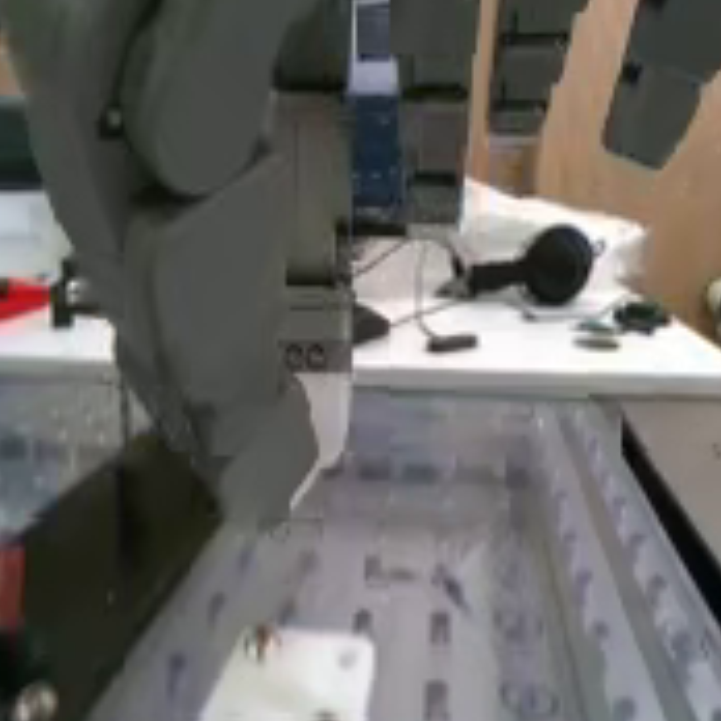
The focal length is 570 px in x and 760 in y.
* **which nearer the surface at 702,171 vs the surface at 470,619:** The surface at 470,619
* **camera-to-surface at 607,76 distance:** 218.1 centimetres
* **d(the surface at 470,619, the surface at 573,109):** 237.1 centimetres
